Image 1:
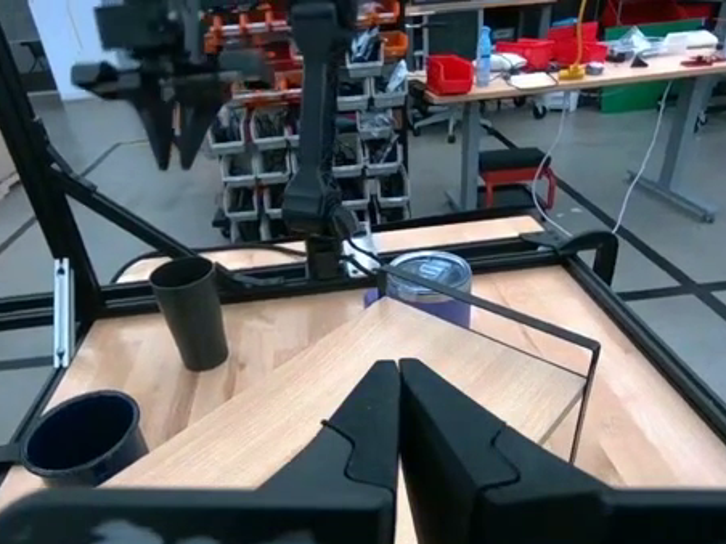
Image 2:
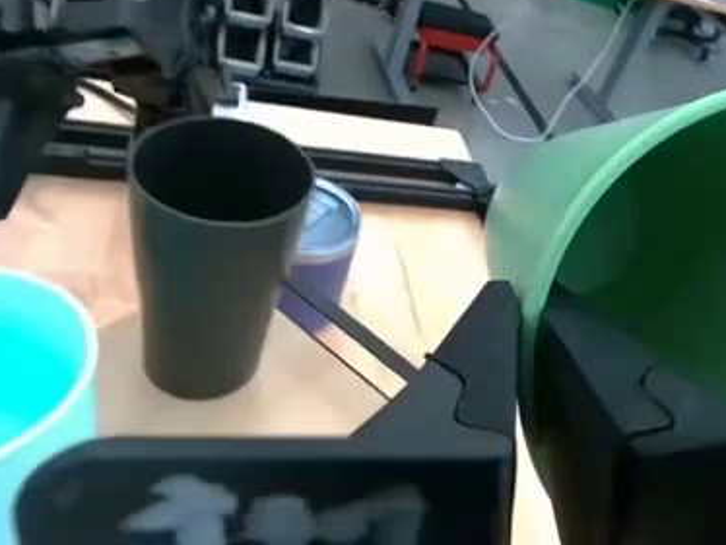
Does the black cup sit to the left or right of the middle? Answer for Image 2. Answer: left
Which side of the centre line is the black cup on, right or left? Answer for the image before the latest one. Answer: left
